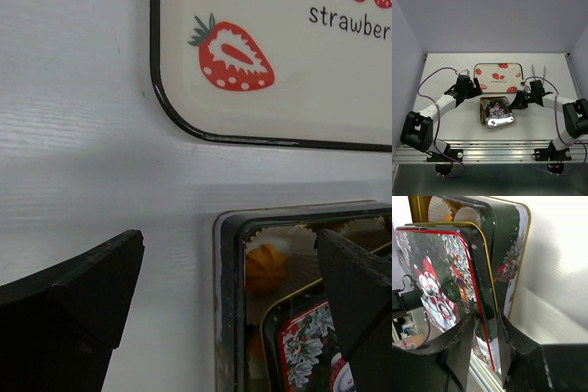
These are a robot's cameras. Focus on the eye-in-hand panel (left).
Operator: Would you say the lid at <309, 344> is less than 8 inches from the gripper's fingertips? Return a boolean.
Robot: true
